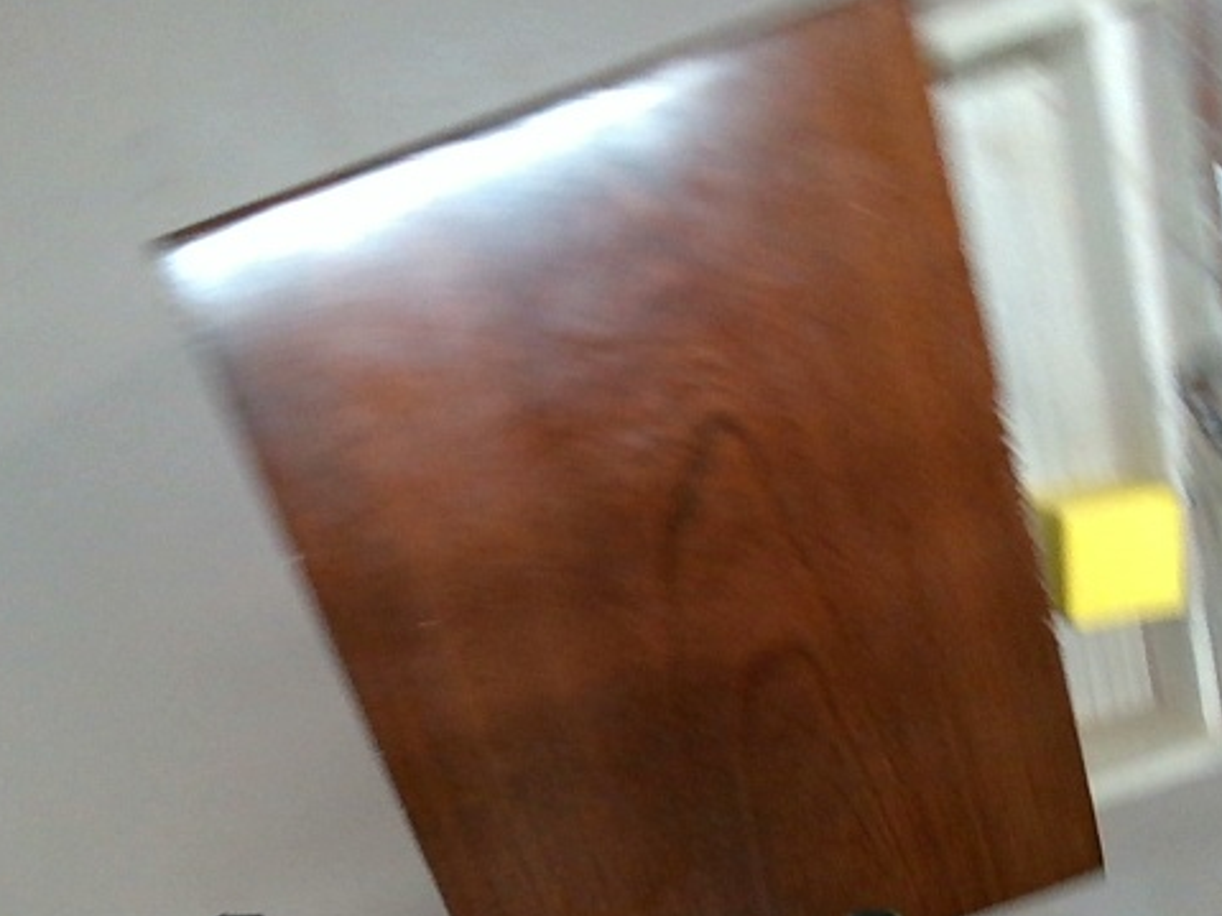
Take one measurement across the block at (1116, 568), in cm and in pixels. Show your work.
Actual size ≈ 5.9 cm
Opposite edges: (1104, 487), (1124, 623)
Size in the image = sqrt((1124 - 1104)^2 + (623 - 487)^2) = 137 px
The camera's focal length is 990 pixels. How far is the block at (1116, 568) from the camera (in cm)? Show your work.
Distance from the camera = focal length * actual size / size in the image = 990 * 5.9 / 137 = 42.6 cm
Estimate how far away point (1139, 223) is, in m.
0.384
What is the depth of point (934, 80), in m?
0.316
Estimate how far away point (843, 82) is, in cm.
31.4
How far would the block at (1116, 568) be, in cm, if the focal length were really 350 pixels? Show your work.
Distance from the camera = focal length * actual size / size in the image = 350 * 5.9 / 137 = 15.1 cm
